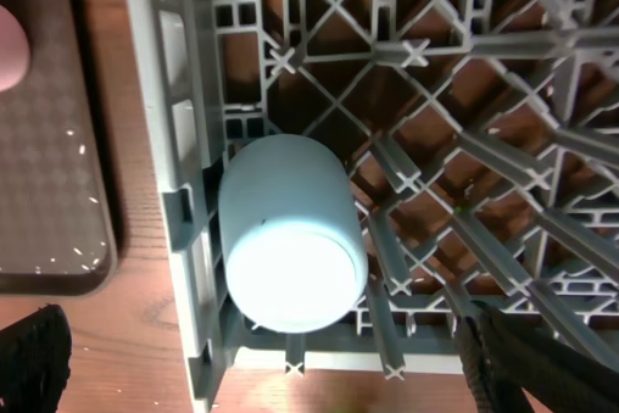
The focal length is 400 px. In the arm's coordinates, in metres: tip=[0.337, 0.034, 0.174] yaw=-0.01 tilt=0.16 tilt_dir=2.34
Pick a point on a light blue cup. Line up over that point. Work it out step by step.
Light blue cup: at (289, 239)
Where the gripper would land: (273, 238)
Offset right in the picture: about 0.006 m
Offset up in the picture: about 0.000 m
Picture right, in the arm's axes = (cos(yaw), sin(yaw)) = (cos(-0.01), sin(-0.01)) = (1.000, -0.010)
Picture up, in the arm's axes = (-sin(yaw), cos(yaw)) = (0.010, 1.000)
Move = offset right * picture right + offset up * picture up = 0.006 * (1.000, -0.010) + 0.000 * (0.010, 1.000) = (0.006, 0.000) m
Target = tip + move = (0.337, 0.034) + (0.006, 0.000) = (0.343, 0.034) m
Distance to move = sqrt(0.006^2 + 0.000^2) = 0.006 m
Lined up already (within 0.02 m)? 0.006 < 0.02, so yes
